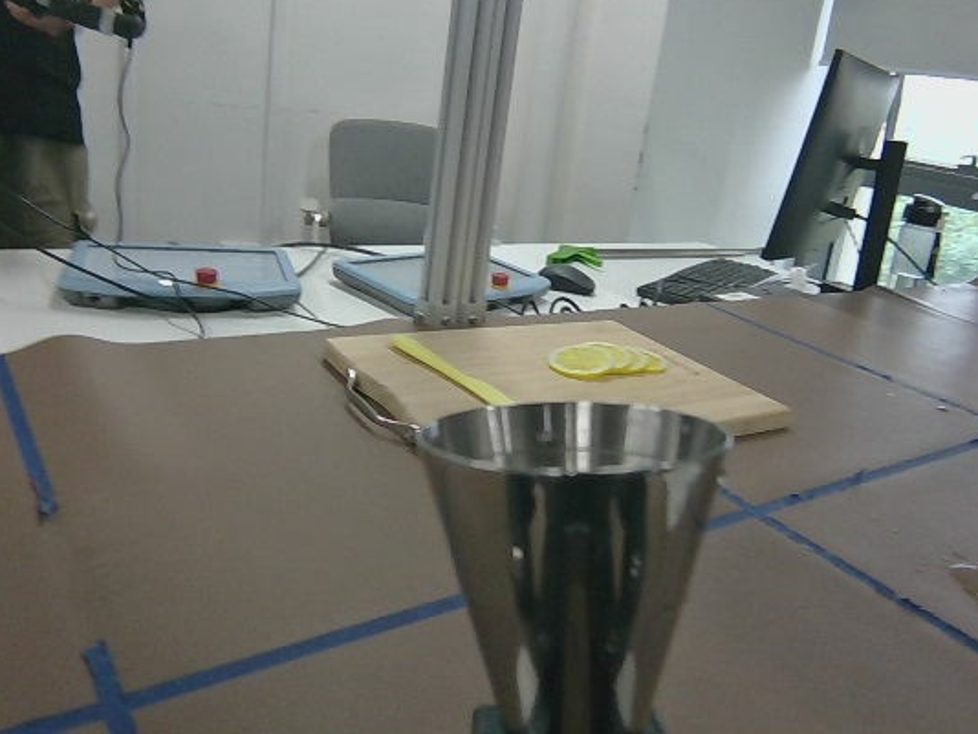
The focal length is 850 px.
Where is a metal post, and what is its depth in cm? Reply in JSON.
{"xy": [462, 193], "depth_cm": 75.8}
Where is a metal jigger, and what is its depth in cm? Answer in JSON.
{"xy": [572, 504], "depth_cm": 18.0}
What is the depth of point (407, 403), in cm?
58.3
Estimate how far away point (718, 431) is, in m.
0.210
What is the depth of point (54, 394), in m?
0.540
